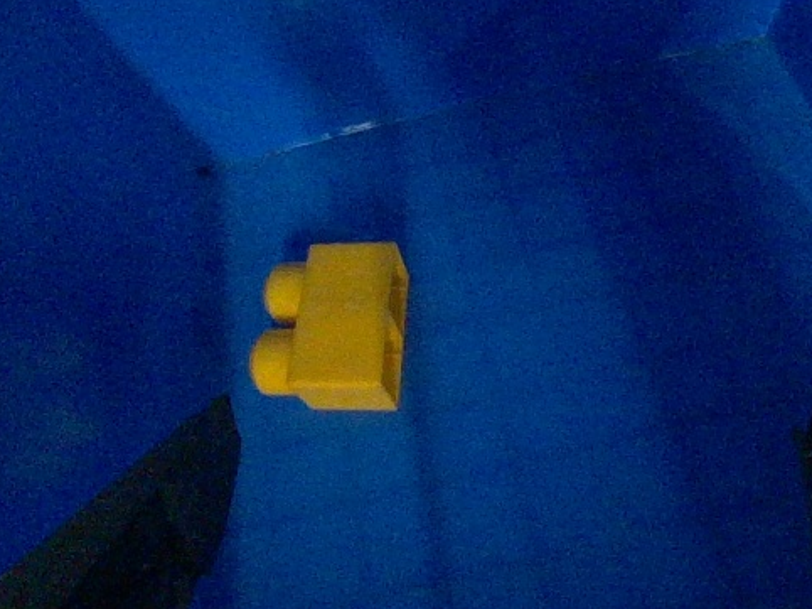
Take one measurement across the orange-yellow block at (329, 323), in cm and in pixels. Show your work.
Physical size ≈ 6.8 cm
Opposite edges: (323, 409), (335, 244)
Size in pixels = √((335 − 323)² + (409 − 244)²) = 165 px
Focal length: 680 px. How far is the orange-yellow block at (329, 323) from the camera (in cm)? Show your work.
Depth = focal length × physical size ÷ size in pixels = 680 × 6.8 ÷ 165 = 28.0 cm
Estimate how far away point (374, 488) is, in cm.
26.7
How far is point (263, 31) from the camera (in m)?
0.293
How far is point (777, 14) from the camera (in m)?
0.337
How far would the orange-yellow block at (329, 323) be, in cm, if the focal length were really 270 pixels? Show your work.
Depth = focal length × physical size ÷ size in pixels = 270 × 6.8 ÷ 165 = 11.1 cm
